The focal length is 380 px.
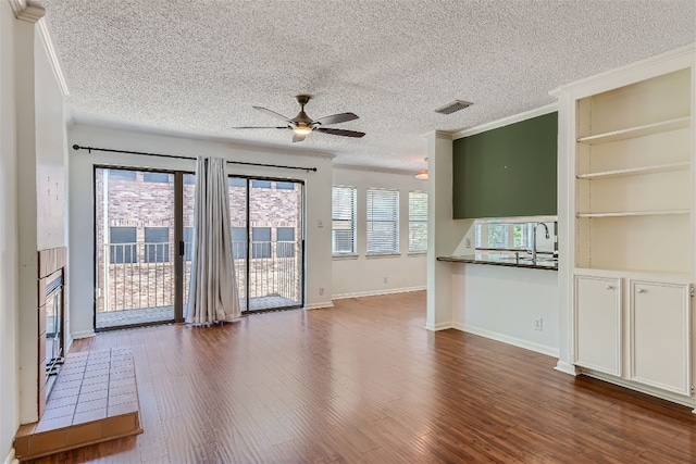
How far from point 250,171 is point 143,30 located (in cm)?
345

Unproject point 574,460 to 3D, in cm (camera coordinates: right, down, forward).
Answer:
(127, 128, 214)

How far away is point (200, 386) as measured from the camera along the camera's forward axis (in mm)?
3209

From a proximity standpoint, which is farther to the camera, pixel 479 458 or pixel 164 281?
pixel 164 281

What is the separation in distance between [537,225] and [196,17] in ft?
13.3

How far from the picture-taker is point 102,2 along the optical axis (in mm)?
2186

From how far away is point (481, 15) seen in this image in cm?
229

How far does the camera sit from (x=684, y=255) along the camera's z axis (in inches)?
120

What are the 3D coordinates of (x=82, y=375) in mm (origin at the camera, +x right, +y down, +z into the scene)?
(-2153, 1162, 3080)

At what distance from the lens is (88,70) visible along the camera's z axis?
10.2 ft

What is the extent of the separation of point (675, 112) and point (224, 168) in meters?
5.08

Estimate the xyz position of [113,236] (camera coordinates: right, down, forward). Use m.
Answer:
(-3.34, 0.06, 5.42)

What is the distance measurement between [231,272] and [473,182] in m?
3.60

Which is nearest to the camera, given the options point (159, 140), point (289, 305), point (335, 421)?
point (335, 421)

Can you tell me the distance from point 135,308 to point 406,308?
430 centimetres

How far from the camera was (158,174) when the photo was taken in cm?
539

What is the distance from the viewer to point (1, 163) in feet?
6.57

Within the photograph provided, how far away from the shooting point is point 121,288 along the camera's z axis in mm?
5684

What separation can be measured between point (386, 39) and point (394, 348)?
312 cm

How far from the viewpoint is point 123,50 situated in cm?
276

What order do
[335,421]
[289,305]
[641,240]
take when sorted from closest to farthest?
1. [335,421]
2. [641,240]
3. [289,305]

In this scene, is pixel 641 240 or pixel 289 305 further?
pixel 289 305

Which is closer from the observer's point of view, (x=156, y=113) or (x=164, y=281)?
(x=156, y=113)
